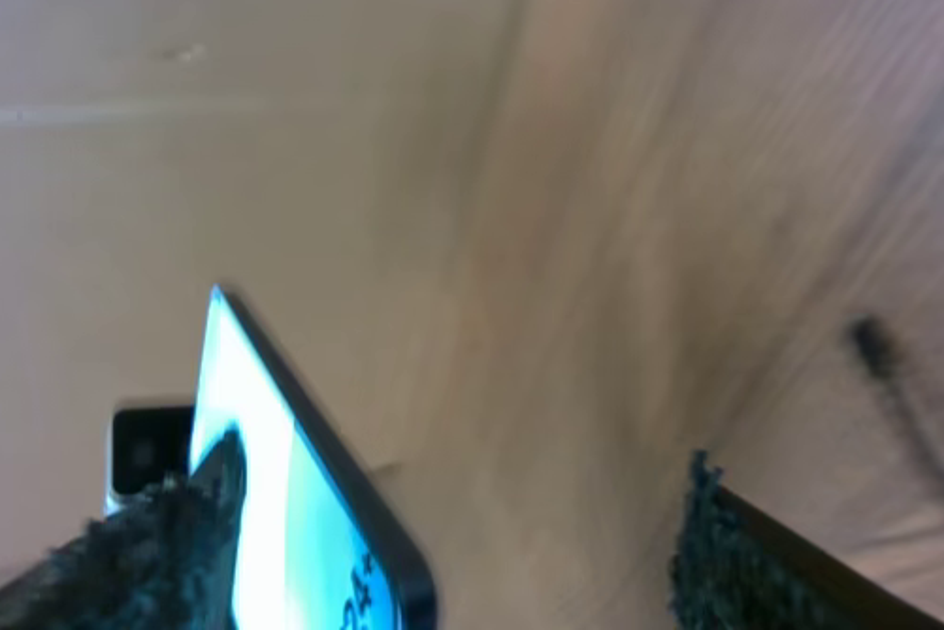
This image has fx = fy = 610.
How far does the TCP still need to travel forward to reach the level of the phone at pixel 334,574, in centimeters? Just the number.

0.8

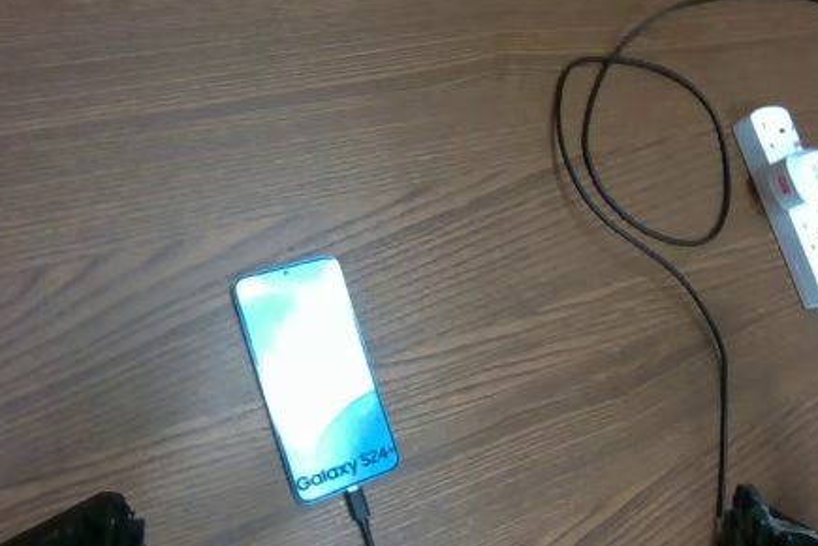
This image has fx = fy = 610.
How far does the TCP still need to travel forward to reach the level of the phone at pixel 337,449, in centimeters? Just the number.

26.0

